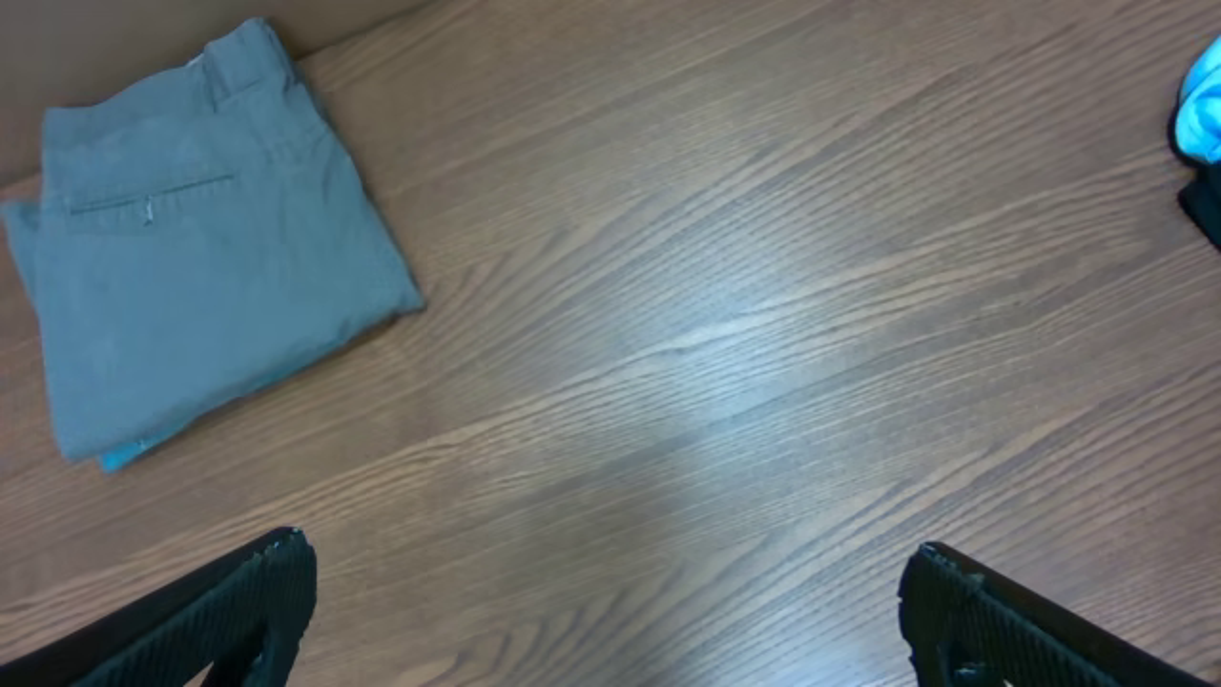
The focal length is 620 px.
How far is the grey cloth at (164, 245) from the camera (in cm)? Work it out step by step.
True size ≈ 25.7 cm
Edges: (37, 312), (343, 153)
Size in the image = √((343 − 37)² + (312 − 153)²) = 345 px
Depth = focal length × true size / size in the image = 620 × 25.7 / 345 = 46.2 cm
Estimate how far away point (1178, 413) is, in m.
0.449
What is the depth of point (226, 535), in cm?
50.3
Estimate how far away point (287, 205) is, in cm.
47.1
